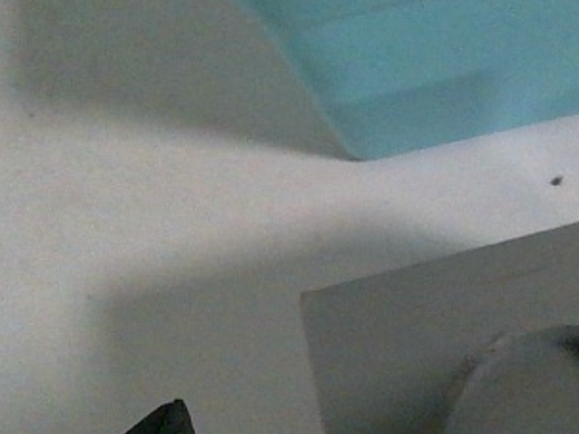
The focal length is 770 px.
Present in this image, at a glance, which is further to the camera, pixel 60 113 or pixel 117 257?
pixel 60 113

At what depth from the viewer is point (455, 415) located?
14.7 centimetres

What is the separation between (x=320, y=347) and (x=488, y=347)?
33 mm

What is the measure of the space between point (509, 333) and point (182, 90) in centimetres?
17.4

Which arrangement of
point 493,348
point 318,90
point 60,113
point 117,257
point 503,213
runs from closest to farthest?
point 493,348, point 318,90, point 503,213, point 117,257, point 60,113

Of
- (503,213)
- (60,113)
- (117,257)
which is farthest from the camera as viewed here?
(60,113)

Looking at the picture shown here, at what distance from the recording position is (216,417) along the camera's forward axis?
237mm

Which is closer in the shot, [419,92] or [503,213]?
[419,92]

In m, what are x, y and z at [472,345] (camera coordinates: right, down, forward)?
(0.036, 0.025, 0.144)

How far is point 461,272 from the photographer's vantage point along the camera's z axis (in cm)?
15.0

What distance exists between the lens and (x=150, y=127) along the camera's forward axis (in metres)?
0.280

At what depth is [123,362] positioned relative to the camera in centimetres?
25.1

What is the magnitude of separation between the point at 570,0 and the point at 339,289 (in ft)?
0.286

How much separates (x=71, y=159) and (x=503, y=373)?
18.4 centimetres

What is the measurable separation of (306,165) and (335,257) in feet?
0.113

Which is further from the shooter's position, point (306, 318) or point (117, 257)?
point (117, 257)

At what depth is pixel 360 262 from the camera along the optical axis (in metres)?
0.243

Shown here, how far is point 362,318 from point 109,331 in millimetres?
126

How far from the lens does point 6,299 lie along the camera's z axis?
0.882 ft

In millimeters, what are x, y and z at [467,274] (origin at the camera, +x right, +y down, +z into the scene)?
(36, 11, 150)

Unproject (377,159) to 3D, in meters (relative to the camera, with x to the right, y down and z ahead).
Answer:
(0.030, -0.019, 0.254)

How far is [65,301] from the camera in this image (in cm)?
26.3

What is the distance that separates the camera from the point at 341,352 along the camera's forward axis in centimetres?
15.1
